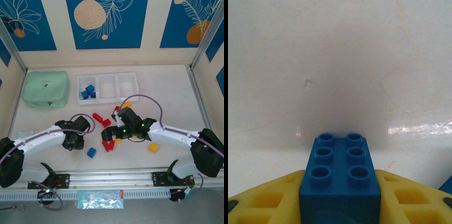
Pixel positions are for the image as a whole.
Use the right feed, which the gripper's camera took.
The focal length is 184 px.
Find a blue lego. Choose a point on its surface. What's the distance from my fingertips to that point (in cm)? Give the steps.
Where the fingertips would meet: at (340, 179), depth ≈ 9.4 cm
Blue lego: at (340, 176), depth ≈ 7.8 cm
Forward = object depth − fingertip depth = 7.8 − 9.4 = -1.6 cm
Right of the fingertips ≈ 0.0 cm
Down from the fingertips ≈ -0.7 cm
Total distance = √(forward² + right² + down²) = √((-1.6)² + 0.0² + (-0.7)²) = 1.7 cm
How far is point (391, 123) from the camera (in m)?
0.110
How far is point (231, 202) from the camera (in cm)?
6.3
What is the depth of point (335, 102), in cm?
10.7
